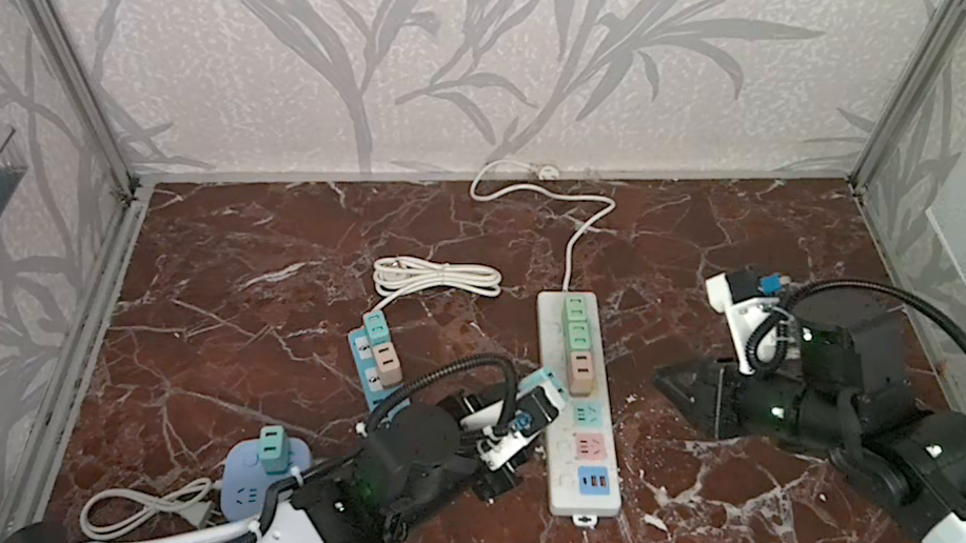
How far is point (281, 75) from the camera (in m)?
1.14
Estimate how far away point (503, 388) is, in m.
0.75
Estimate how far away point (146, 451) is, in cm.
95.1
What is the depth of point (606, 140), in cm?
124.8
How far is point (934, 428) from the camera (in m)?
0.53
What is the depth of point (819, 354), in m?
0.58
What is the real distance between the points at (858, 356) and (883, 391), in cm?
3.5
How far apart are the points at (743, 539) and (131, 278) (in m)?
0.89
